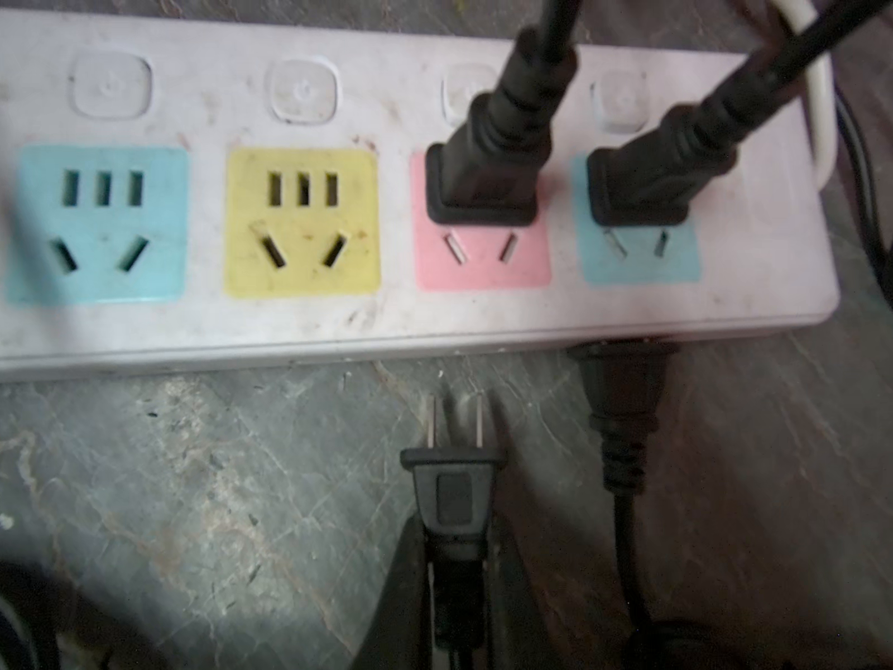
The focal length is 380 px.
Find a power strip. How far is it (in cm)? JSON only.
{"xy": [191, 221], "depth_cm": 8.5}
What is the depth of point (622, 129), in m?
0.104
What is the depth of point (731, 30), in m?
0.153
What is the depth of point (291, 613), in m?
0.102
